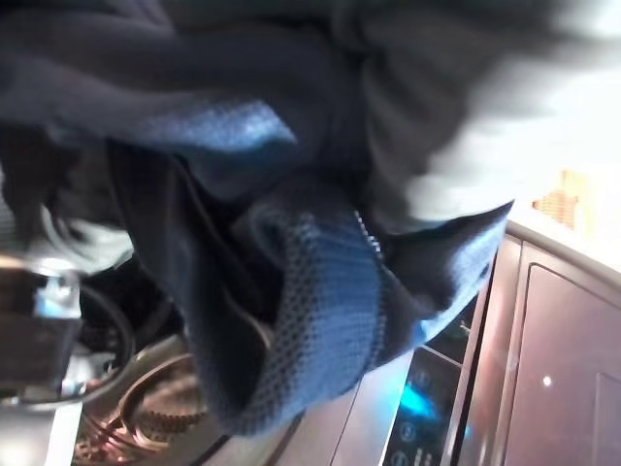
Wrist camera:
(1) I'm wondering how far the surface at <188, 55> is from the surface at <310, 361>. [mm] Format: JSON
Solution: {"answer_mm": 69}
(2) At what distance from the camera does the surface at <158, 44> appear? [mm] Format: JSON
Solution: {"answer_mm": 62}
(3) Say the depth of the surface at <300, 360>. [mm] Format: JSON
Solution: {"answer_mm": 65}
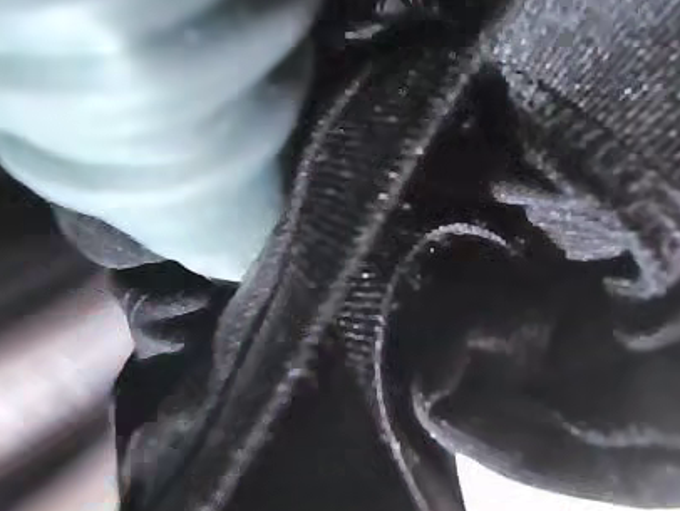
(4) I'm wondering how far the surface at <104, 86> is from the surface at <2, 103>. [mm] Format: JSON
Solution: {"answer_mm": 12}
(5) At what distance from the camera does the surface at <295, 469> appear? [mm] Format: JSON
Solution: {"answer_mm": 65}
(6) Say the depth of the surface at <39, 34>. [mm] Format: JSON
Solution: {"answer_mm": 56}
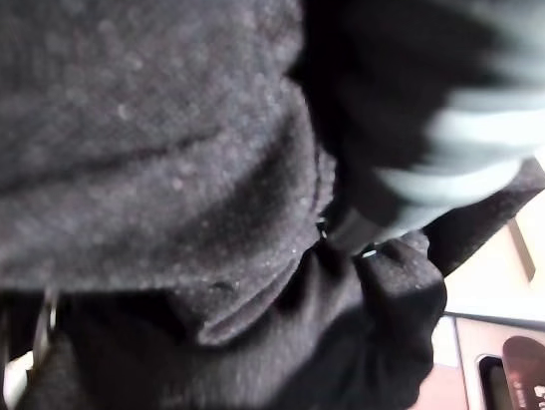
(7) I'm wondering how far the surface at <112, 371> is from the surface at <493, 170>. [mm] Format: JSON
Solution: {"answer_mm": 97}
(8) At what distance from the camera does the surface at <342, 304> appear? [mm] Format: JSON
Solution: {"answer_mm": 90}
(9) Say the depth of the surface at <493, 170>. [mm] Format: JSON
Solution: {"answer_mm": 68}
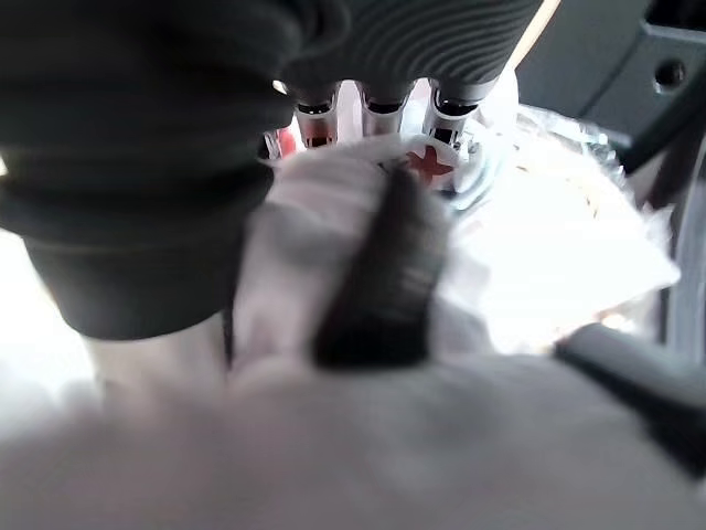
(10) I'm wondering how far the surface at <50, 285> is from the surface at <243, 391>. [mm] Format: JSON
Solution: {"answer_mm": 47}
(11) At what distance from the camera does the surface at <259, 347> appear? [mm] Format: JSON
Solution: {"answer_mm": 92}
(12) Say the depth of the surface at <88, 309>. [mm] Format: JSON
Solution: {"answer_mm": 74}
